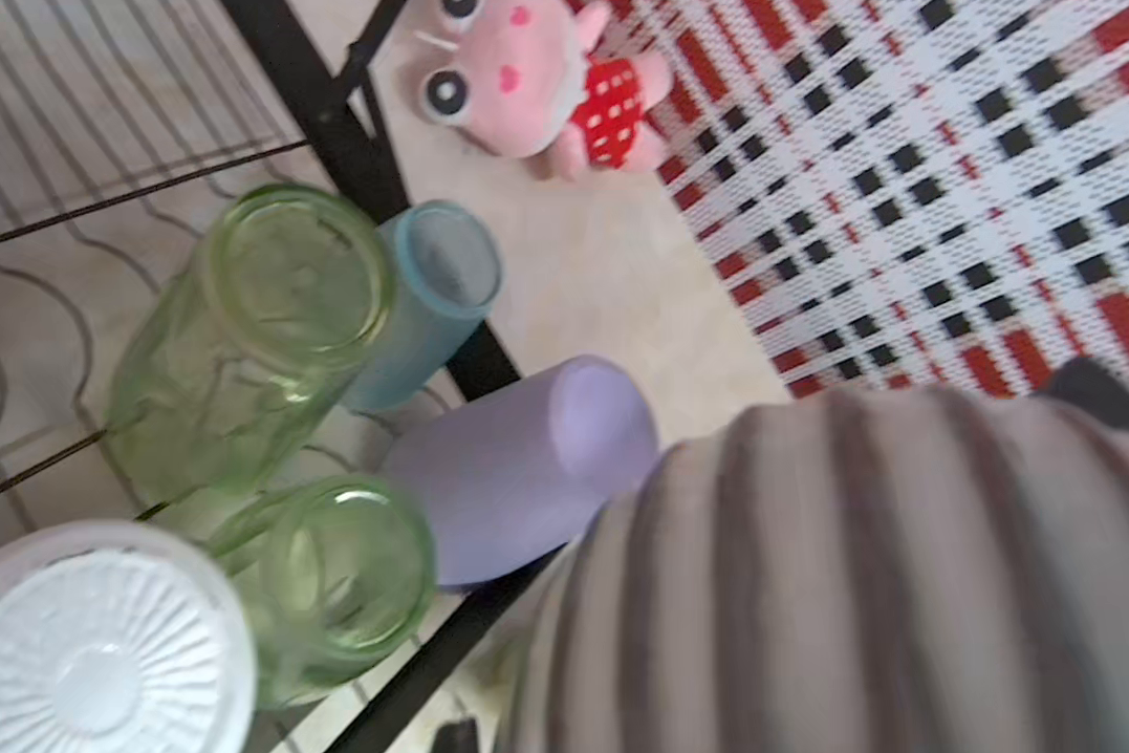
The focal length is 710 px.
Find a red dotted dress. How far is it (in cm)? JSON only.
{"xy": [608, 114], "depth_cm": 54.8}
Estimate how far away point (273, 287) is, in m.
0.215
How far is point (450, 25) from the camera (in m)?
0.493
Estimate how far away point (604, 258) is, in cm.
57.9
